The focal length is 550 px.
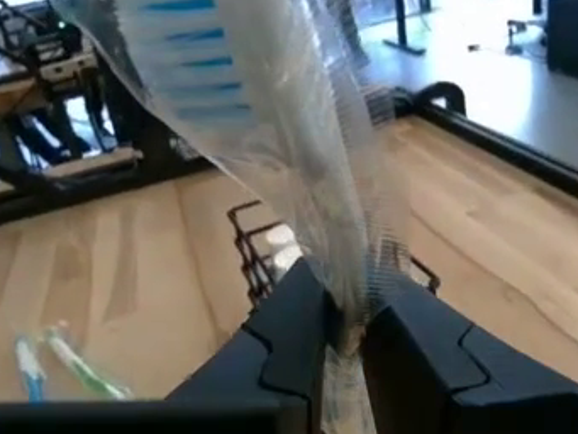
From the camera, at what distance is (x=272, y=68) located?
0.078 m

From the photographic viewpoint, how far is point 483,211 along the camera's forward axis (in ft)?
1.706

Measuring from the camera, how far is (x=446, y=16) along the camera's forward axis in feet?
15.188

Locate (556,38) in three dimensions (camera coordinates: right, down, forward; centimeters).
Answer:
(161.2, -107.7, 323.8)

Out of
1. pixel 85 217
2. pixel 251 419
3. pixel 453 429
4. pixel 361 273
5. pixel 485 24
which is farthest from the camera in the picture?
pixel 485 24

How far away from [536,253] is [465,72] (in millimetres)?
3462

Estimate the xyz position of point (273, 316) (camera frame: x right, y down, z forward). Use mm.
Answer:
(-2, 14, 79)

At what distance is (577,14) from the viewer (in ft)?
9.931

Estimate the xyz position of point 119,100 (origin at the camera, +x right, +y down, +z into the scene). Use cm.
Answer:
(-21.1, -14.5, 68.4)

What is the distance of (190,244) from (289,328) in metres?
0.498

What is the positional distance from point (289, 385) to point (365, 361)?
0.039 metres

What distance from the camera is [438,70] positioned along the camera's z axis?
369.7 centimetres

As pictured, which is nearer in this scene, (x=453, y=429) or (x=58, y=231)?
(x=453, y=429)

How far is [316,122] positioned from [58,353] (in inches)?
16.11

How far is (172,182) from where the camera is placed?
0.711 metres

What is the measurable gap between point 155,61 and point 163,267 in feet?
1.531

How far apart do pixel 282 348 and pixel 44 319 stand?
0.473m

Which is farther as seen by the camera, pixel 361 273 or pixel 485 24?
pixel 485 24

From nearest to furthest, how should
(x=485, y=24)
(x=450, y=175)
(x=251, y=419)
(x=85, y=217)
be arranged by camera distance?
(x=251, y=419)
(x=450, y=175)
(x=85, y=217)
(x=485, y=24)

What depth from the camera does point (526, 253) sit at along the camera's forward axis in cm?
45.0

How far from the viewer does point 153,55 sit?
80 mm

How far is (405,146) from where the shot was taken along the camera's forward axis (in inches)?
26.92

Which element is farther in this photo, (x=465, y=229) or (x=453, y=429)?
(x=465, y=229)
